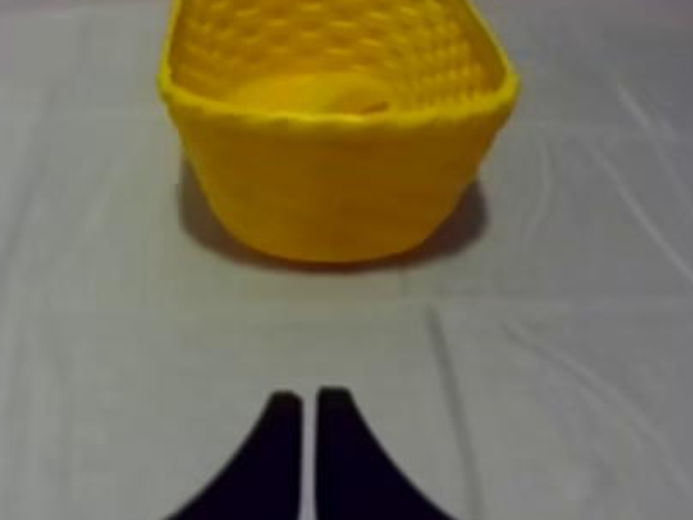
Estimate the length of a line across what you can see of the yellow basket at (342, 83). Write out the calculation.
Actual span ≈ 16.0 cm
Opposite edges: (170, 113), (510, 113)
Span in pixels = 510 − 170 = 340 px
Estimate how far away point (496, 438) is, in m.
0.303
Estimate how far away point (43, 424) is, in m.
0.279
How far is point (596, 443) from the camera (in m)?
0.305
